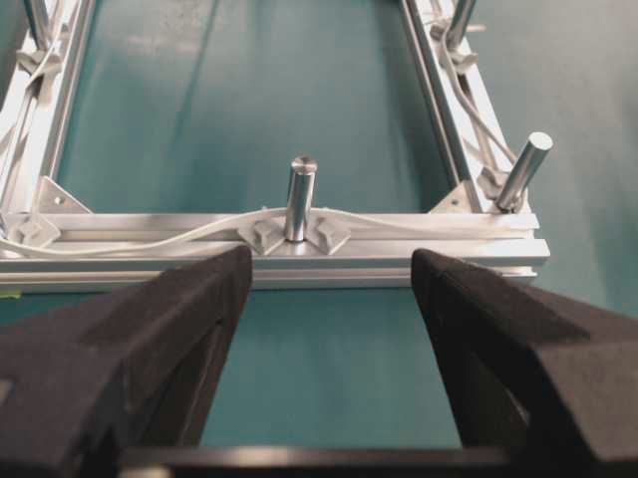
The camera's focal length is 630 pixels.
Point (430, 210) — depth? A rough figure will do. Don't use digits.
Three hundred ninety-four millimetres.
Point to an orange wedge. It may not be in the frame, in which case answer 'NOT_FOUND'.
NOT_FOUND
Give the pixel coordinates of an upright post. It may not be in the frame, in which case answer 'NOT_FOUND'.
(299, 196)
